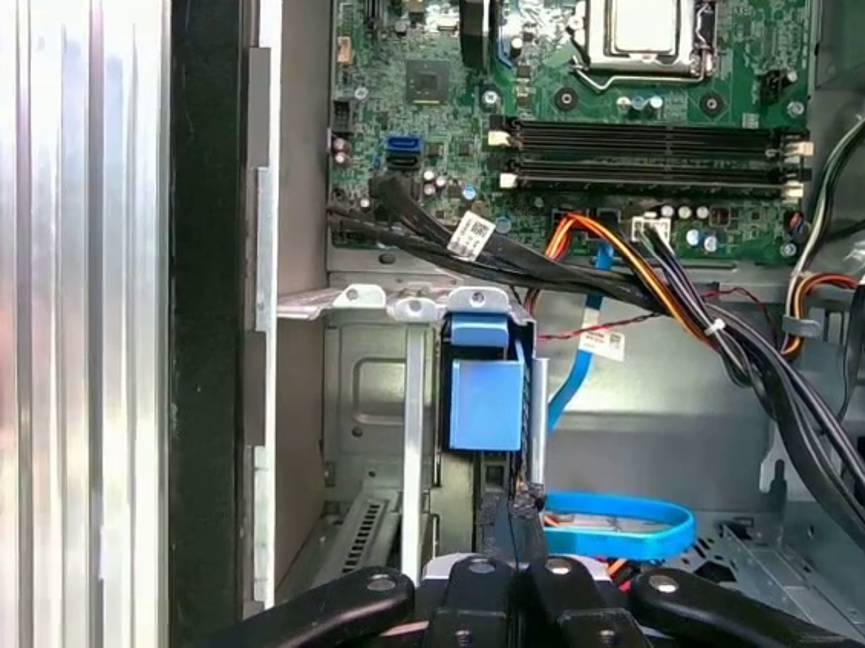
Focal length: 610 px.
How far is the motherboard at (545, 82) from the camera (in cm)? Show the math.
True size ≈ 24.2 cm
Endpoints: (335, 78), (807, 88)
Size in pixels = √((807 − 335)² + (88 − 78)²) = 472 px
Distance = focal length × true size ÷ size in pixels = 610 × 24.2 ÷ 472 = 31.3 cm
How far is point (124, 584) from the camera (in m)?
0.345
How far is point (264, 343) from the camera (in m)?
0.164
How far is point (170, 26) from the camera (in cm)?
15.4
